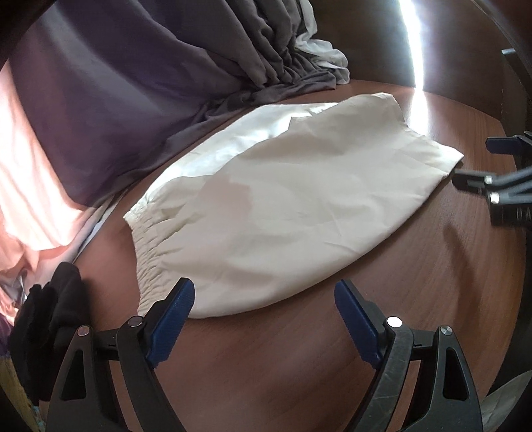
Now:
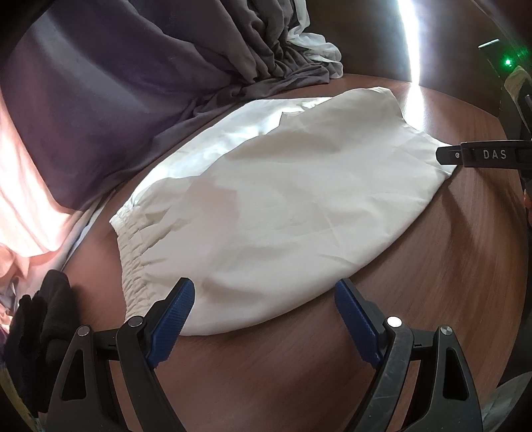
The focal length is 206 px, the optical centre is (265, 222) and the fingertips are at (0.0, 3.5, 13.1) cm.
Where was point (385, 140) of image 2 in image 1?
[386, 144]
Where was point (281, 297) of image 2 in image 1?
[289, 282]
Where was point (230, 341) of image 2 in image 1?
[242, 323]
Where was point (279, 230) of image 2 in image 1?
[288, 221]
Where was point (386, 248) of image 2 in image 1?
[385, 239]
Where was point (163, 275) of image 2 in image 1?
[179, 263]
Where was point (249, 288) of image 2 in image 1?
[261, 271]
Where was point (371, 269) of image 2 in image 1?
[371, 257]
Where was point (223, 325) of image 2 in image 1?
[236, 307]
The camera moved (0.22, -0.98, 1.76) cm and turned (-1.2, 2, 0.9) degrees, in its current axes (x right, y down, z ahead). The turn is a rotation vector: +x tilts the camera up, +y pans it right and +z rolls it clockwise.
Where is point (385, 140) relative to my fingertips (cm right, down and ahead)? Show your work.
Match in image 1: (386, 144)
Lens distortion: too large to triangulate
Depth: about 19.9 cm
Right of the camera: about 14.3 cm
Down from the camera: about -9.7 cm
From the fingertips = (right, down, depth) - fingertips = (14.3, -9.7, 19.9) - (0.0, 3.5, 13.1) = (14.3, -13.2, 6.8) cm
Between the fingers? no
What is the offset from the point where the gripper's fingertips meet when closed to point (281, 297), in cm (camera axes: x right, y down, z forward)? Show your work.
Match in image 1: (289, 282)
Lens distortion: too large to triangulate
Depth: about 13.2 cm
Right of the camera: about 1.1 cm
Down from the camera: about 5.1 cm
From the fingertips = (right, down, depth) - fingertips = (1.1, 5.1, 13.2) - (0.0, 3.5, 13.1) = (1.1, 1.6, 0.1) cm
Between the fingers? maybe
